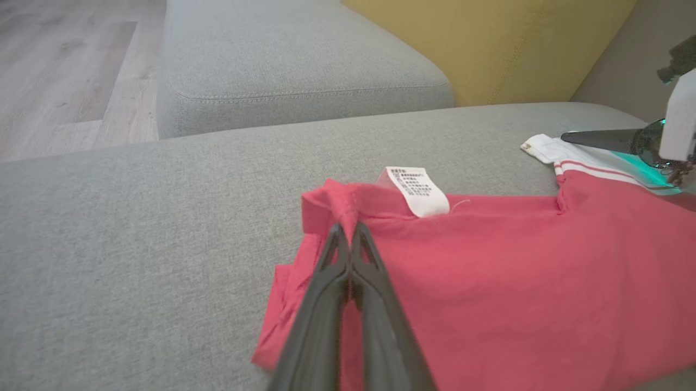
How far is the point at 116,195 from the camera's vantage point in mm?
183

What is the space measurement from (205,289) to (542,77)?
68.8 centimetres

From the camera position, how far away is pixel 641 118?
0.54m

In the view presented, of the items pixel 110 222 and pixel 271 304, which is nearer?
pixel 271 304

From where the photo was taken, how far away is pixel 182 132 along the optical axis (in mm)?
382

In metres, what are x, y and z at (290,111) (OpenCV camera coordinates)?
(-0.091, -0.152, 0.416)

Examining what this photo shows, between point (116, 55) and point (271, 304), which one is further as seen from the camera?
point (116, 55)

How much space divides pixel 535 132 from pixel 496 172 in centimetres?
13.8

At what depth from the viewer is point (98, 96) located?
36.49 inches

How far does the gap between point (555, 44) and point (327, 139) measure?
1.711ft

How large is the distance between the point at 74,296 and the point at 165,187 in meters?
0.09

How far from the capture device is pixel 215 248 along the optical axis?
6.21 inches

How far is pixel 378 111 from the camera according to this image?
18.84 inches

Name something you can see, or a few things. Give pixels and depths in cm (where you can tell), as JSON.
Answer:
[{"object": "white care label", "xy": [418, 190]}, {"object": "yellow cushion", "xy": [490, 43], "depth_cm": 51.2}]

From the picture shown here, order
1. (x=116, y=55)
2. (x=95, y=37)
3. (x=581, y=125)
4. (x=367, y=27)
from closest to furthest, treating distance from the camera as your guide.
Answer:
(x=581, y=125) < (x=367, y=27) < (x=116, y=55) < (x=95, y=37)

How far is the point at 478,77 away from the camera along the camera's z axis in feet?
1.82

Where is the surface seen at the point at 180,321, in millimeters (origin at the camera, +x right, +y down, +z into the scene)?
(-82, 56, 128)

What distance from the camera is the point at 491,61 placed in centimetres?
52.3
